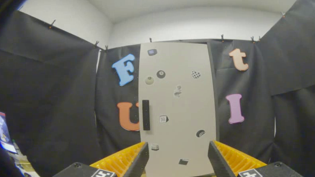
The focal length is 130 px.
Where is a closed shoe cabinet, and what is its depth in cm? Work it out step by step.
Location: (177, 106)
Endpoints: (139, 112), (215, 107)
Size in pixels = √((215 − 139)² + (112 − 107)²) = 76 px
True size ≈ 37.8 cm
Depth = focal length × true size ÷ size in pixels = 130 × 37.8 ÷ 76 = 64.7 cm
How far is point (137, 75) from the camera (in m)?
1.318
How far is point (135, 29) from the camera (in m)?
2.196
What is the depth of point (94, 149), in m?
1.134
